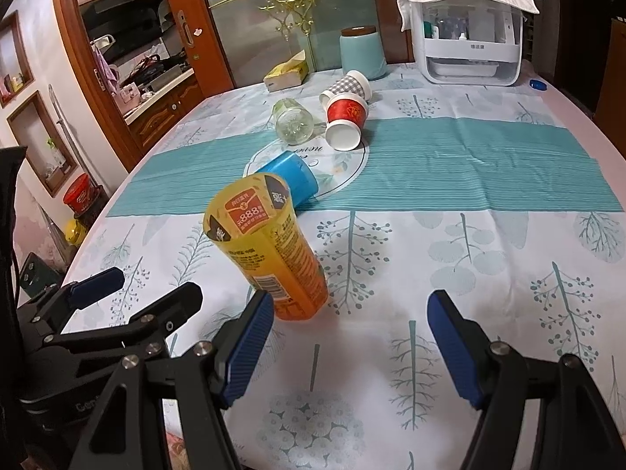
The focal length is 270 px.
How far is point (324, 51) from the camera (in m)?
0.713
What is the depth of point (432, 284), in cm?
24.0
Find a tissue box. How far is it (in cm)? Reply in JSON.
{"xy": [289, 74], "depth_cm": 63.2}
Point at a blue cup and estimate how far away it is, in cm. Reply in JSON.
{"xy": [286, 166], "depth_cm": 30.0}
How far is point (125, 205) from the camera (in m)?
0.436
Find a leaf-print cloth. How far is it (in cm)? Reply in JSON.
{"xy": [350, 401], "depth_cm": 18.1}
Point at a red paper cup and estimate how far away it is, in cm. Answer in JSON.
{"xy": [345, 108], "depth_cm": 38.0}
